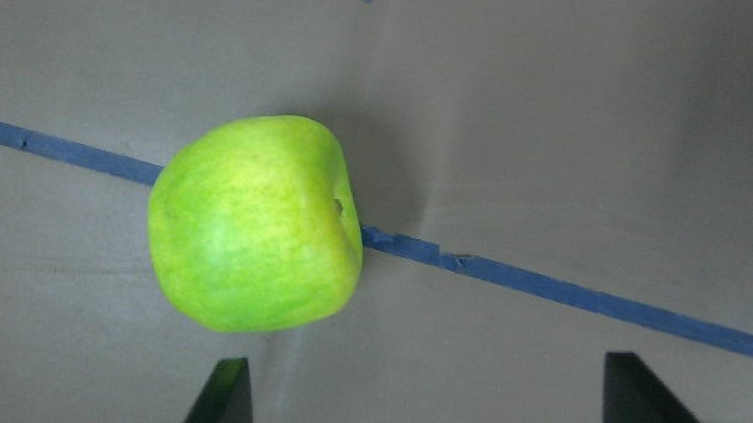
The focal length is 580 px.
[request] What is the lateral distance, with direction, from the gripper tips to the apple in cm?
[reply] 5 cm left
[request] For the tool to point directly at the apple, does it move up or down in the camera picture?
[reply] up
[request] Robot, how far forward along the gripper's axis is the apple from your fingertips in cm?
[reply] 3 cm
